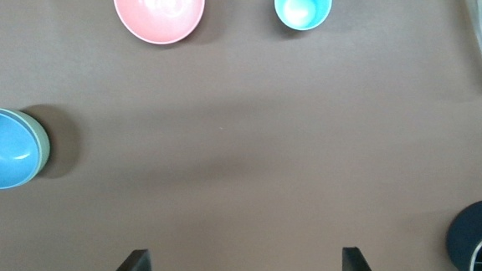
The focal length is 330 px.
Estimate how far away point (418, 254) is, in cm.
60.2
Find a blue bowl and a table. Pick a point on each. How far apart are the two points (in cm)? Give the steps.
Blue bowl: pixel (16, 148), depth ≈ 56.1 cm
Table: pixel (243, 258), depth ≈ 61.4 cm
Difference in the image plane ≈ 44.8 cm
Depth difference = 61.4 − 56.1 = 5.3 cm
Total distance = √(difference in the image plane² + depth difference²) = √(44.8² + 5.3²) = 45.1 cm
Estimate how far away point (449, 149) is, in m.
0.558
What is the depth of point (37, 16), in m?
0.531
